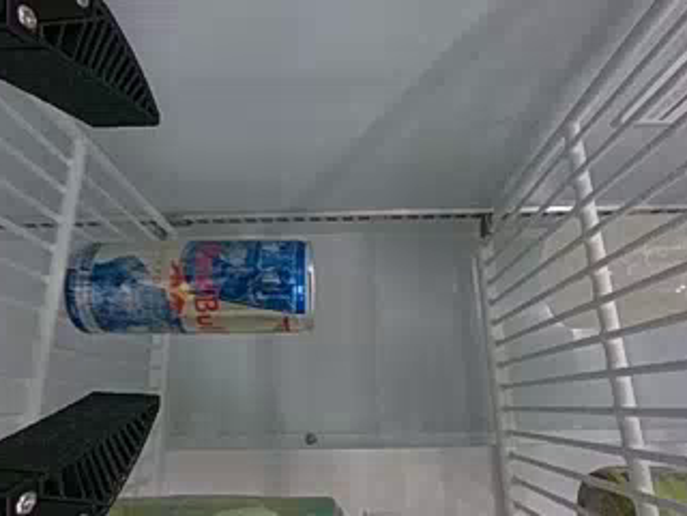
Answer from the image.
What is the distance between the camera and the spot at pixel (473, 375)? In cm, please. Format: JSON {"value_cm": 40.0}
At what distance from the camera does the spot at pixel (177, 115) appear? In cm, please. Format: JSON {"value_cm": 26.0}
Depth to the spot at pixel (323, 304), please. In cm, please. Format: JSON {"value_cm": 41.5}
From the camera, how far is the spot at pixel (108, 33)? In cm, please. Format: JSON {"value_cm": 14.1}
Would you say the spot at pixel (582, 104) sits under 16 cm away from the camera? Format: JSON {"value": false}
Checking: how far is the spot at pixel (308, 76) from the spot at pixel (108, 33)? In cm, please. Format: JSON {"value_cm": 10.9}
